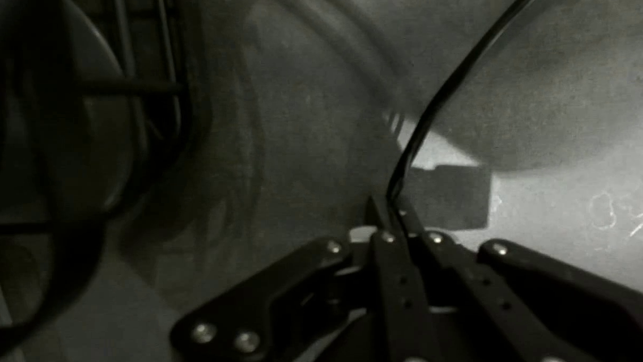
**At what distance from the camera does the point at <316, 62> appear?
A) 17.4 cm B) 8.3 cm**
A) 17.4 cm

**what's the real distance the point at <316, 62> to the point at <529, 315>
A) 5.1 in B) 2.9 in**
A) 5.1 in

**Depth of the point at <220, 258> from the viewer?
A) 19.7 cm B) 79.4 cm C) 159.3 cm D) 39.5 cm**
A) 19.7 cm

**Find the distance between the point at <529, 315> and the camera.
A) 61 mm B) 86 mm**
B) 86 mm

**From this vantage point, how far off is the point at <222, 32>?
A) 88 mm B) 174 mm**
B) 174 mm

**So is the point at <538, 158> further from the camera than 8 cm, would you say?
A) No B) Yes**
B) Yes

